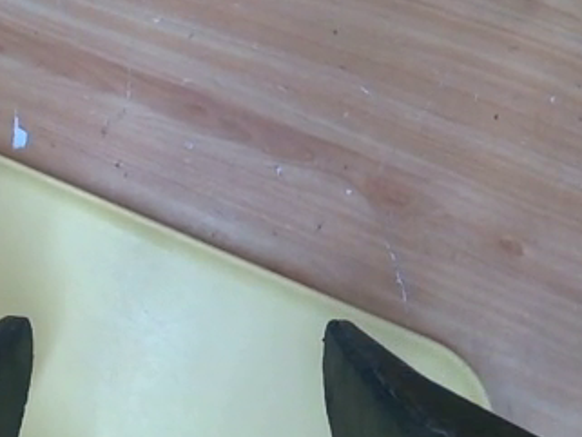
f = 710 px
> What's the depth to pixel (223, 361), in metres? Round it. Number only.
0.28
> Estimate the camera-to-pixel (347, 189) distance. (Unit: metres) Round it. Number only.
0.28
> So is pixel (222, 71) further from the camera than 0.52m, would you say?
No.
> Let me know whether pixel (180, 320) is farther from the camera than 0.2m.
Yes.
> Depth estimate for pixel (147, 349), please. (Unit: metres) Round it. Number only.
0.29
